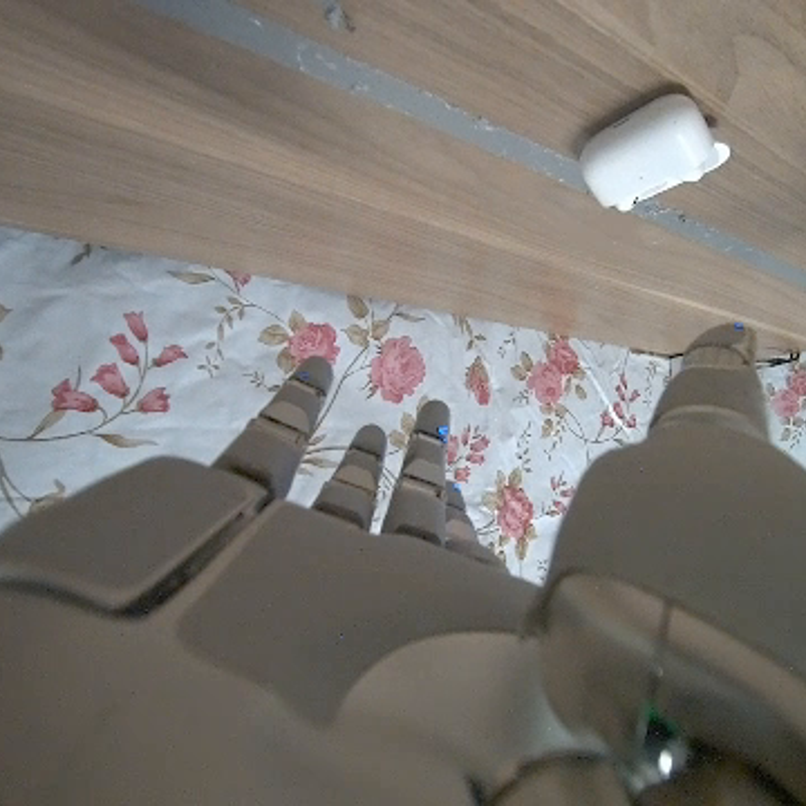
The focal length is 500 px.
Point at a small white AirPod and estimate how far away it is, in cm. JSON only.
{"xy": [654, 153], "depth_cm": 23.1}
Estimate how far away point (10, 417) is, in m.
0.360
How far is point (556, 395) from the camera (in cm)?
64.4
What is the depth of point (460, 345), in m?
0.565
